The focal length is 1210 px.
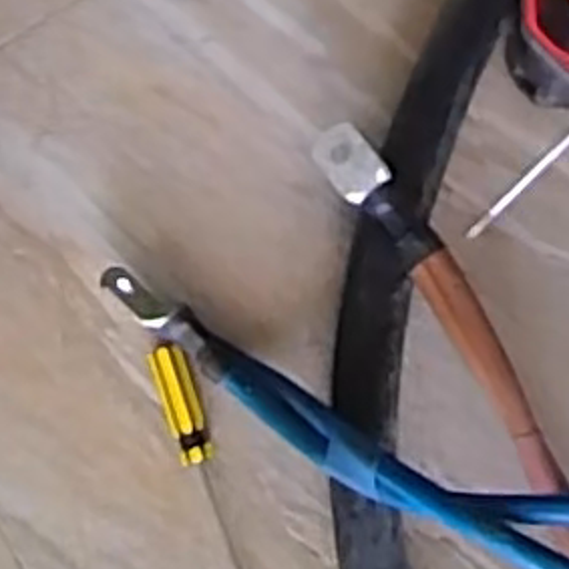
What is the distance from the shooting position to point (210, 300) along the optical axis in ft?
1.825

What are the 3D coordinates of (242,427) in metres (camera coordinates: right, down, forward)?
(-0.019, 0.064, 0.550)

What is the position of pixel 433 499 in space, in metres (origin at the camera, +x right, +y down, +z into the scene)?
(0.057, 0.082, 0.469)

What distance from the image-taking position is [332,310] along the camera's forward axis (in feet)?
1.827

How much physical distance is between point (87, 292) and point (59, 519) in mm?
103

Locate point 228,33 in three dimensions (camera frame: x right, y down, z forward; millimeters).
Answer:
(-27, -122, 578)

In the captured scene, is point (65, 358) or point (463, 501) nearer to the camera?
point (463, 501)

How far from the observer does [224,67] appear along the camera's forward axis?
1.887 feet

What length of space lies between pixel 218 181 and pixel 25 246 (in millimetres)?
95

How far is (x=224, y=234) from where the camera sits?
0.563 metres

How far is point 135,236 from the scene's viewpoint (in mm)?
562

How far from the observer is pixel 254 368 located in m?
0.532

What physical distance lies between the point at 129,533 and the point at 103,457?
0.036 metres

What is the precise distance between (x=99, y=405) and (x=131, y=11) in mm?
191

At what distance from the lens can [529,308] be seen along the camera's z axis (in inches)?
21.91

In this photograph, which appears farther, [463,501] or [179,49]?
[179,49]

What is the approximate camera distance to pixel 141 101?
1.877 ft

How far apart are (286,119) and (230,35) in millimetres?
51

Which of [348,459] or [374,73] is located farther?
[374,73]

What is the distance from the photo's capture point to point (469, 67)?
1.803ft

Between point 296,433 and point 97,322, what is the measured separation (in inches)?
4.33
